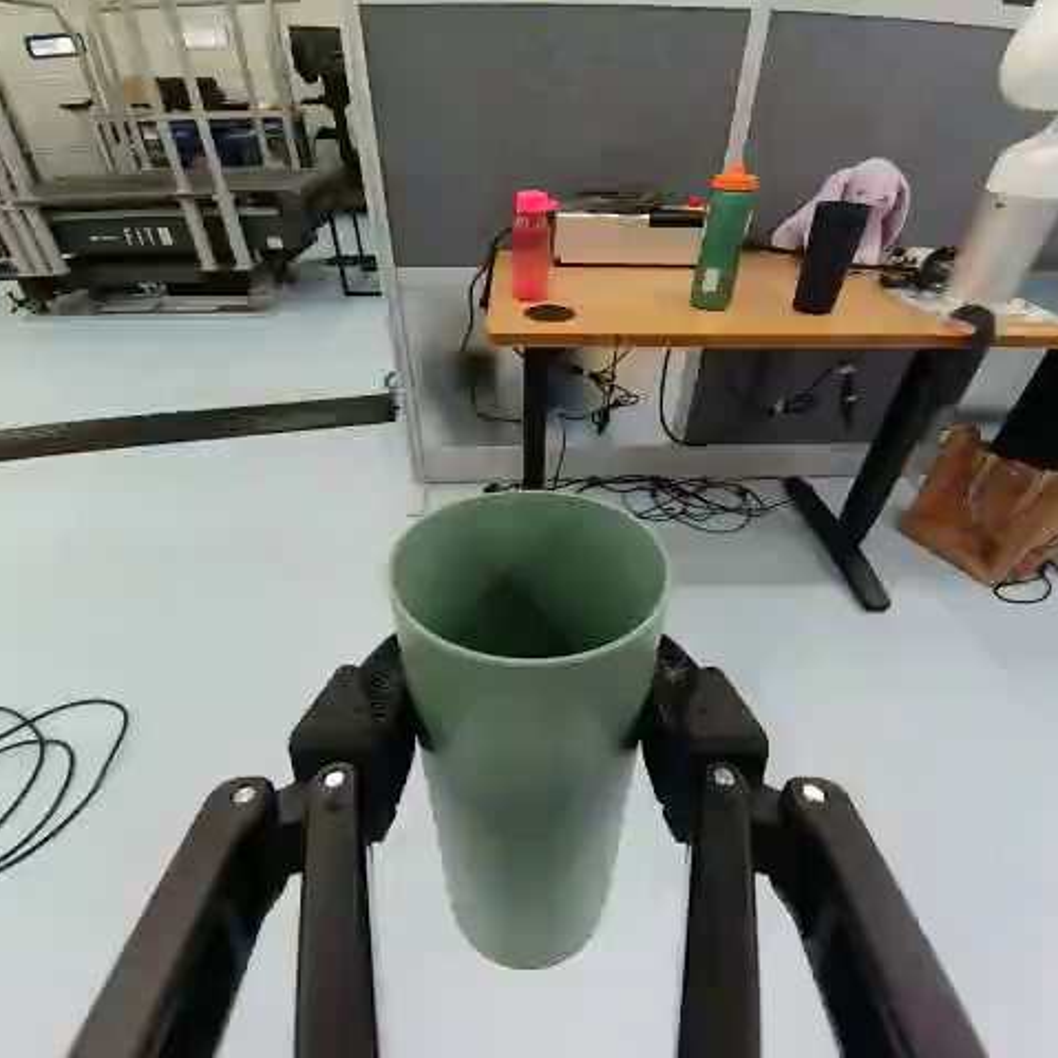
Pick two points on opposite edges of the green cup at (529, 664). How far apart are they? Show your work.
Physical size ≈ 17.0 cm
Edges: (529, 493), (529, 968)
Size in the image = 968 − 493 = 475 px
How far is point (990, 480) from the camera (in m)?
1.332
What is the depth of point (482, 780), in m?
0.140
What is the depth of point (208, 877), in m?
0.099
